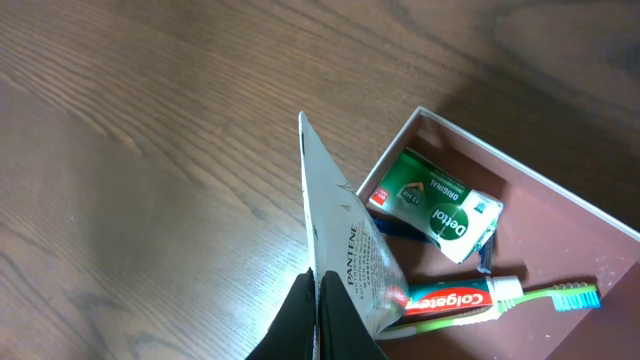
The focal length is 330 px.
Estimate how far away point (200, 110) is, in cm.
36.0
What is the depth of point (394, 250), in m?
0.29
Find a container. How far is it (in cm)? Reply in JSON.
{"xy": [563, 241], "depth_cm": 25.3}
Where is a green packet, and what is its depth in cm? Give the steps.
Position in the image: (421, 195)
Edge pixels: (421, 230), (456, 180)
Size in pixels = √((456 − 421)² + (230 − 180)²) = 61 px
Physical size ≈ 4.6 cm
Distance from the camera = focal length × physical size / size in pixels = 330 × 4.6 / 61 = 24.9 cm
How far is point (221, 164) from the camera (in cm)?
35.2
